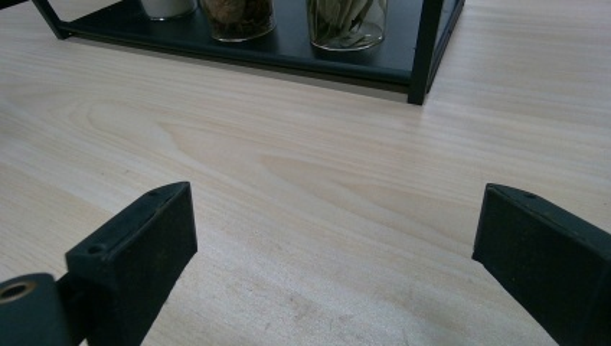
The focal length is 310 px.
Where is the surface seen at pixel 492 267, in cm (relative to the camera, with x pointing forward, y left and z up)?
(8.7, -5.2, -2.6)

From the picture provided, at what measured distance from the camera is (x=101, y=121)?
0.730 feet

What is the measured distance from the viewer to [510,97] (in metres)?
0.203

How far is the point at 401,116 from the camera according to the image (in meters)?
0.199

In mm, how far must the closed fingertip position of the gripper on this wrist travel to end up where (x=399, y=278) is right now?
48

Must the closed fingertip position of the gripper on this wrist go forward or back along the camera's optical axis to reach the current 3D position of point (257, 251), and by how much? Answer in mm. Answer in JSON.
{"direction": "forward", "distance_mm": 27}

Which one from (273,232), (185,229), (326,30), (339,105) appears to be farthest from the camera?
(326,30)

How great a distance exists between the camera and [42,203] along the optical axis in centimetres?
17.0

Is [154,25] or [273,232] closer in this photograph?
[273,232]

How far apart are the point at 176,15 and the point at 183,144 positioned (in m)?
0.216

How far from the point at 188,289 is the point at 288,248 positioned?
0.045 m

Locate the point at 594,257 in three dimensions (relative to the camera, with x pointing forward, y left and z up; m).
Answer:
(0.059, -0.055, -0.016)

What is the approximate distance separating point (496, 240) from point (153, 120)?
21.4cm

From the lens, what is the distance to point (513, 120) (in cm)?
18.7

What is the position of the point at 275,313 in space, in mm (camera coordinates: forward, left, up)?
(119, 11, -54)

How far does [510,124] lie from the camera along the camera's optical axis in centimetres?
18.4

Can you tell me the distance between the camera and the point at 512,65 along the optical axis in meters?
0.231

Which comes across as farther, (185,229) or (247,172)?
(247,172)

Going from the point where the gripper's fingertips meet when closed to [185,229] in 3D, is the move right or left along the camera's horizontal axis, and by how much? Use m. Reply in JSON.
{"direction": "left", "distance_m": 0.042}

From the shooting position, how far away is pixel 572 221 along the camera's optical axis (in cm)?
6.8

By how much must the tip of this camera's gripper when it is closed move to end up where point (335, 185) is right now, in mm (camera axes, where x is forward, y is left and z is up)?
(50, -7, 0)

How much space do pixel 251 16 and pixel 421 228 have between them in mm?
229

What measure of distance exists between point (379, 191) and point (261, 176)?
0.207 feet

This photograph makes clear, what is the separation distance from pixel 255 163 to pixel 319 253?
68mm

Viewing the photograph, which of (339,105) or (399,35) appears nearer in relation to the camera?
(339,105)

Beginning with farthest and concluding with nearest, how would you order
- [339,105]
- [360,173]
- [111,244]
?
[339,105] > [360,173] > [111,244]

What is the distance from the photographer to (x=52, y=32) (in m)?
0.366
